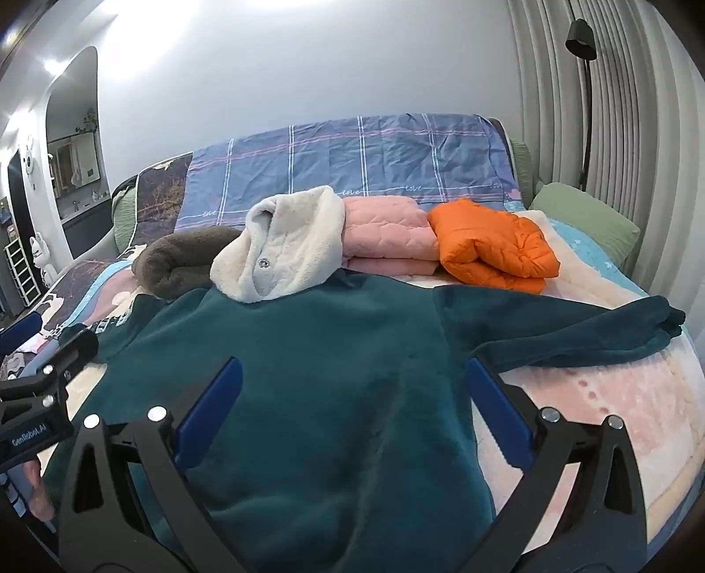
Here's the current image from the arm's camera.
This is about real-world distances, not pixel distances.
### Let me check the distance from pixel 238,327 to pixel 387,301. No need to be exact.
The 3D distance between pixel 238,327 and pixel 387,301 comes to 9 in.

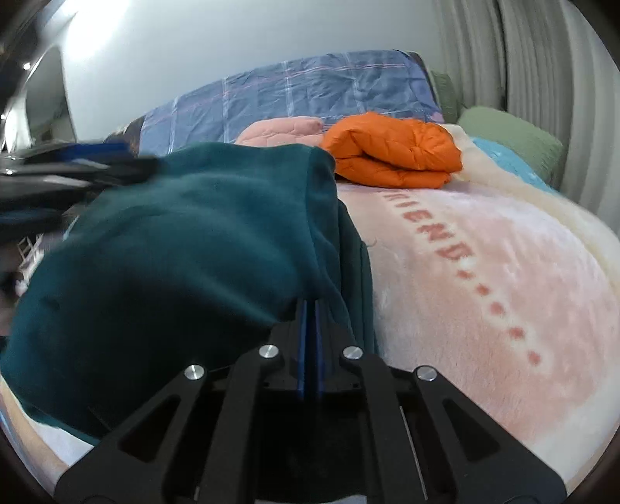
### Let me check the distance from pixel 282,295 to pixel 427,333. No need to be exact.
The 3D distance between pixel 282,295 and pixel 427,333 comes to 4 in.

